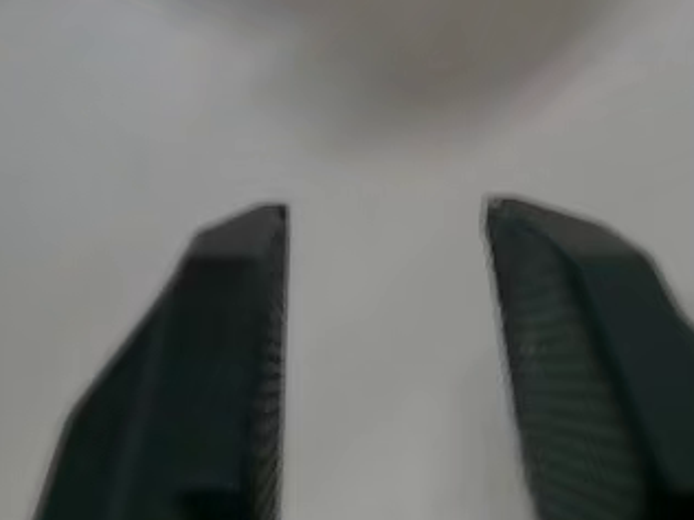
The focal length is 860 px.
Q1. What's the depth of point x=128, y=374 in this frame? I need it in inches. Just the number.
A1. 2.8

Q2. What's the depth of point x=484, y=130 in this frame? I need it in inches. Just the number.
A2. 6.8

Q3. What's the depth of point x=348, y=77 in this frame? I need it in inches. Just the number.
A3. 7.7

